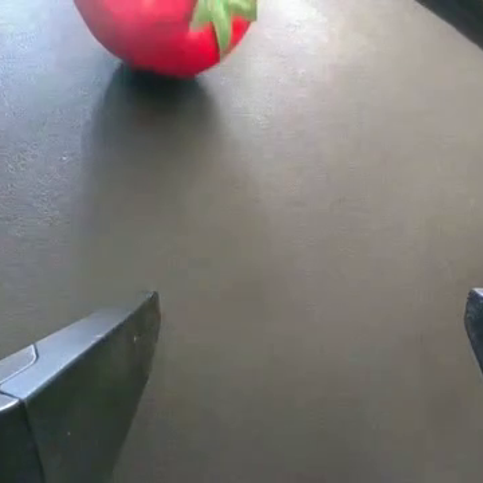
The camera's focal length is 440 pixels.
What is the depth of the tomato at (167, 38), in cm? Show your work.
Physical span ≈ 5.1 cm
Edge pixels: (97, 38), (242, 38)
Apparent span = 242 − 97 = 145 px
Depth = focal length × physical span / apparent span = 440 × 5.1 / 145 = 15.5 cm
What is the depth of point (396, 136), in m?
0.21
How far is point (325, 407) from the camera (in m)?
0.12
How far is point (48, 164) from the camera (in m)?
0.14
